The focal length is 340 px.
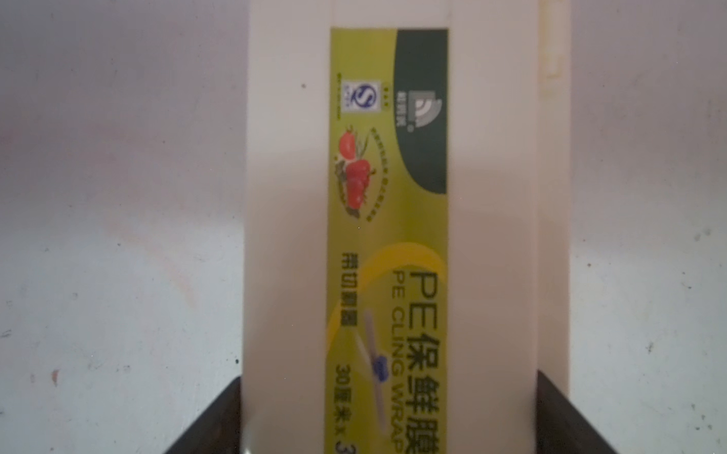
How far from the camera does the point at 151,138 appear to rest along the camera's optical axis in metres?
0.19

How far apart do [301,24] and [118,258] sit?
165 millimetres

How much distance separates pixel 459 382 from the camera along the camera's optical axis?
0.295ft

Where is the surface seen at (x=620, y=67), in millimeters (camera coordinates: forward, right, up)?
(160, 132, 77)

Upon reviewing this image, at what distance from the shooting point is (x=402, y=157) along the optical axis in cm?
8.8

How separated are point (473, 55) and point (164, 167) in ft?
0.55

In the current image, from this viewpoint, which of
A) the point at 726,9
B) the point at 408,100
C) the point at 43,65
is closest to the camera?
the point at 408,100

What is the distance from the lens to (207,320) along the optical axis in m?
0.19

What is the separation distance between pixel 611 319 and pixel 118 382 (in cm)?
25.4

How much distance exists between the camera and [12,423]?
0.20 meters

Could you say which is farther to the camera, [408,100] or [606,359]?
[606,359]

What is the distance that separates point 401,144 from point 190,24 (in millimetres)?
161

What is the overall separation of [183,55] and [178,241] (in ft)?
0.30

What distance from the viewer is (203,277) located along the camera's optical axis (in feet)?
0.62

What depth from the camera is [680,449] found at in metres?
0.17

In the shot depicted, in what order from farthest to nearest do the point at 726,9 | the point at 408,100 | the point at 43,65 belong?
the point at 43,65, the point at 726,9, the point at 408,100

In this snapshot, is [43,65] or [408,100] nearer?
[408,100]

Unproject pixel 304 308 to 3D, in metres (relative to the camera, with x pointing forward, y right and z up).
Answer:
(0.093, -0.015, -0.019)

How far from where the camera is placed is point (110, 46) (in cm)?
18.8

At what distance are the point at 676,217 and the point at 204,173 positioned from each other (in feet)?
0.80

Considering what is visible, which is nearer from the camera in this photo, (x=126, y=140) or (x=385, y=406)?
(x=385, y=406)

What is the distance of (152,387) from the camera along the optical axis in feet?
0.64

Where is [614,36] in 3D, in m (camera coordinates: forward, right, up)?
(0.160, 0.130, 0.092)
